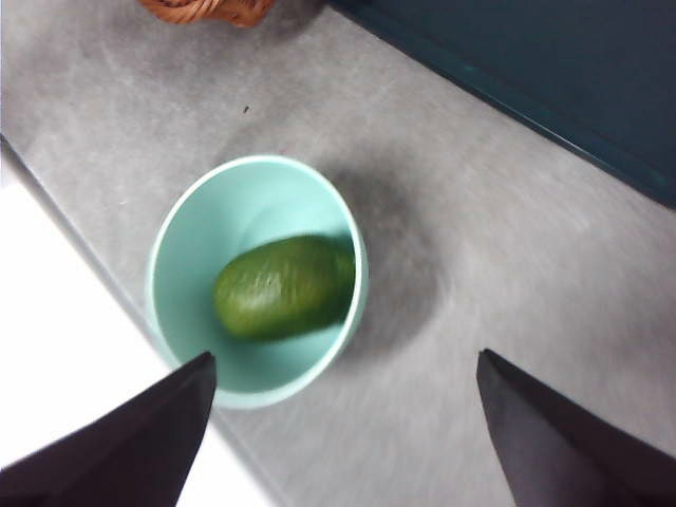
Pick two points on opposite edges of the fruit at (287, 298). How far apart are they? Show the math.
True size ≈ 4.9 cm
Edge pixels: (275, 241), (295, 335)
Size in the image = sqrt((295 - 275)^2 + (335 - 241)^2) = 96 px
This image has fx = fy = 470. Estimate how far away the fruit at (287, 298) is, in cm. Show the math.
Depth = focal length * true size / size in the image = 470 * 4.9 / 96 = 24.0 cm
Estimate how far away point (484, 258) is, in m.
0.25
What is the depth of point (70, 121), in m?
0.38
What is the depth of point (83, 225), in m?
0.36
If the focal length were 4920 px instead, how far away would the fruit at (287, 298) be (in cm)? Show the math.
Depth = focal length * true size / size in the image = 4920 * 4.9 / 96 = 251.1 cm
